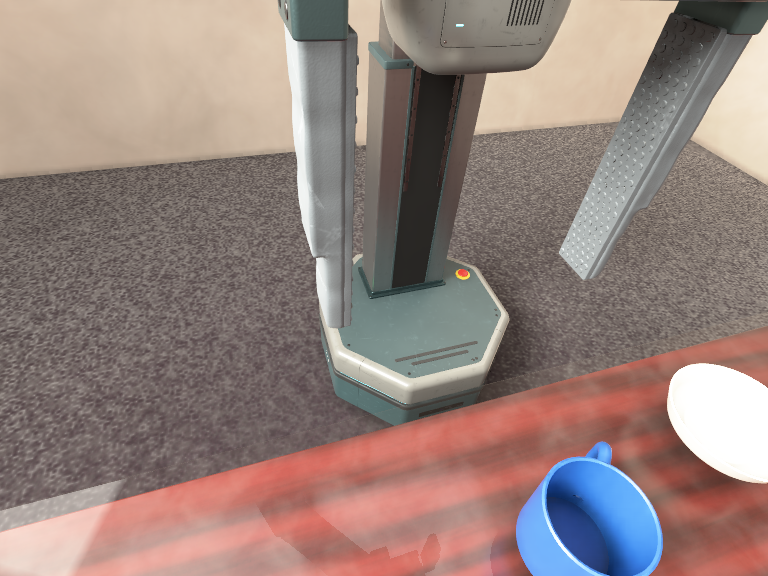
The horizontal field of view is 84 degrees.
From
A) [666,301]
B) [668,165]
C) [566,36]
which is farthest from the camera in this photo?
[566,36]

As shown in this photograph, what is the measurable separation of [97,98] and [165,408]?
1.560m

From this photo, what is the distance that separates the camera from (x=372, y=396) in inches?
47.83

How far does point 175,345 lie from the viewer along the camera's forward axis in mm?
1460

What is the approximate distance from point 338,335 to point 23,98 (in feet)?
6.194

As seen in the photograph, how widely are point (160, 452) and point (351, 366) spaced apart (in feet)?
1.958

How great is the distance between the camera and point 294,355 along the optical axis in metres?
1.460

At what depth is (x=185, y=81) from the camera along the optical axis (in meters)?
2.033

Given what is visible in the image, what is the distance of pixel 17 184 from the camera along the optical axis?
6.762 feet

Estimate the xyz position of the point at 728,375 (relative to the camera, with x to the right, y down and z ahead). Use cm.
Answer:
(40.1, 10.2, 49.7)

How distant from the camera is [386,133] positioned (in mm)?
948

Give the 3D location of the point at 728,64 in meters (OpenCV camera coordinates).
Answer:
(0.127, -0.082, 0.157)

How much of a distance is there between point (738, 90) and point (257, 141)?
284.1cm

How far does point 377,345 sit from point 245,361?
0.516 metres

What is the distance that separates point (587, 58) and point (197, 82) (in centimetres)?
223.6

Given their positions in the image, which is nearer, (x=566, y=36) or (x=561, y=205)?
(x=561, y=205)

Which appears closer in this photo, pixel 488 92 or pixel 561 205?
pixel 561 205

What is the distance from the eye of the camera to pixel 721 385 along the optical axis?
0.503 meters

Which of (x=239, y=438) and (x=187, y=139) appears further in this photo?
(x=187, y=139)

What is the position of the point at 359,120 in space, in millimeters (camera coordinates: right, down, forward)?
(-139, -953, 2430)

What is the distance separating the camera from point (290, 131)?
7.724 feet

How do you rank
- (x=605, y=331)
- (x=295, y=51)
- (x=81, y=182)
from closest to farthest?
(x=295, y=51), (x=605, y=331), (x=81, y=182)

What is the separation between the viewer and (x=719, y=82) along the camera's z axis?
162 mm
